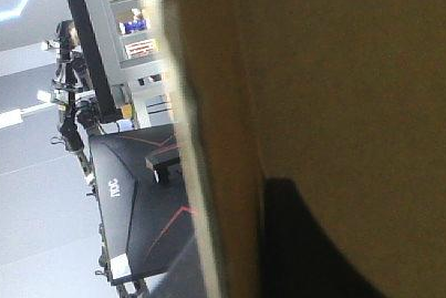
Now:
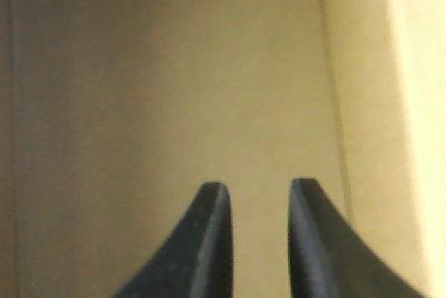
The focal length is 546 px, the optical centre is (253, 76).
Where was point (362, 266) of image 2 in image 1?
on the gripper
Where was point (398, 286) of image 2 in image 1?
on the gripper
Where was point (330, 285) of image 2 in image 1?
on the gripper
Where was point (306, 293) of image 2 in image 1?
on the gripper
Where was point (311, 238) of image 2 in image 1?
on the gripper
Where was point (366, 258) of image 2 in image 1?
on the gripper
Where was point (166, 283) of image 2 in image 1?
on the gripper
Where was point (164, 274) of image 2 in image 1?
on the gripper
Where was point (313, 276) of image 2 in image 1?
on the gripper
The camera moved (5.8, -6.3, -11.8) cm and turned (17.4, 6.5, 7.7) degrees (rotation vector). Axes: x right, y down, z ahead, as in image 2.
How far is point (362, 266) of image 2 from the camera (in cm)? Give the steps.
Same point in image 1: it moves with the camera, so can't triangulate
Estimated depth ≈ 8.2 cm
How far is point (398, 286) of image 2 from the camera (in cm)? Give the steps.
Same point in image 1: it moves with the camera, so can't triangulate
Estimated depth ≈ 7.7 cm
